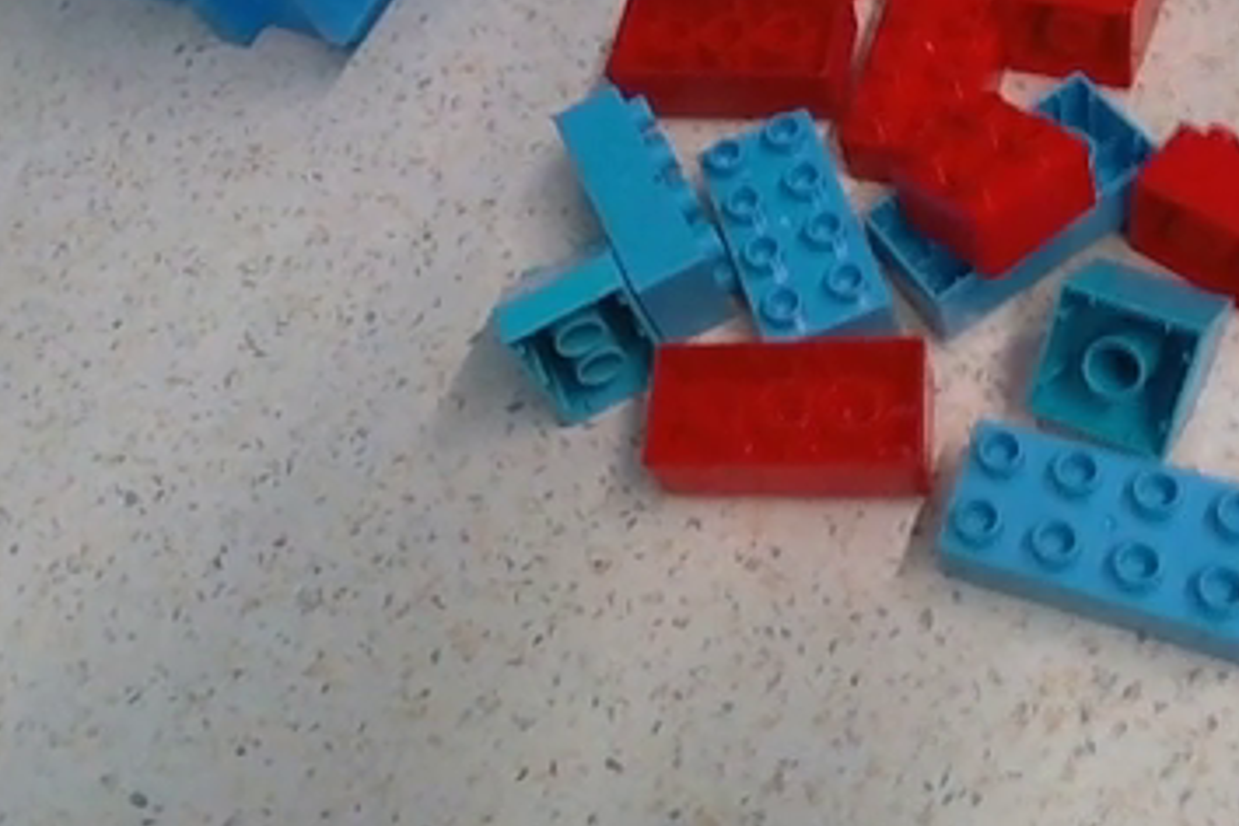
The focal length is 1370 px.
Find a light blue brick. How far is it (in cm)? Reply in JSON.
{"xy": [1132, 341], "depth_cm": 29.0}
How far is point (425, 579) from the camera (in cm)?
34.5
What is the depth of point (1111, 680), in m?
0.281
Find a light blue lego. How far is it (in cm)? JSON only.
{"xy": [1118, 540], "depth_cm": 27.6}
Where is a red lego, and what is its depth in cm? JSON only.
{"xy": [806, 418], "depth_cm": 30.9}
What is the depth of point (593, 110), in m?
0.362
